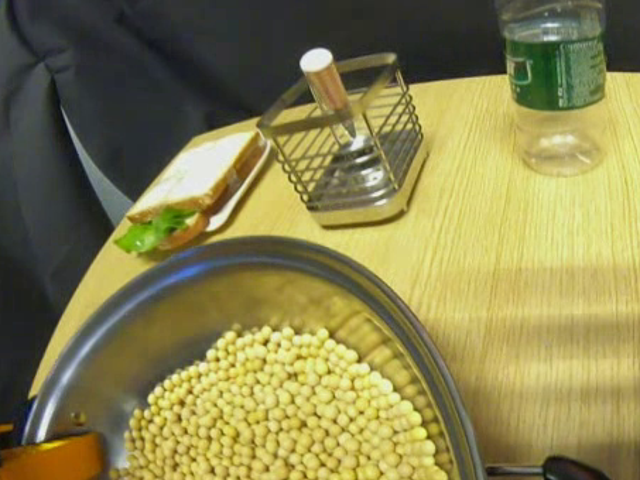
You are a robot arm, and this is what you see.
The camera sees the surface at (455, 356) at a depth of 7.4 inches.
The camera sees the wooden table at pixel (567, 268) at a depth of 7.7 inches.
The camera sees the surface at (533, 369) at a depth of 6.5 inches.
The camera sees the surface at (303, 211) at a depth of 13.0 inches.
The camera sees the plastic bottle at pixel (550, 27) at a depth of 7.7 inches.
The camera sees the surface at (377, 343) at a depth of 6.6 inches.
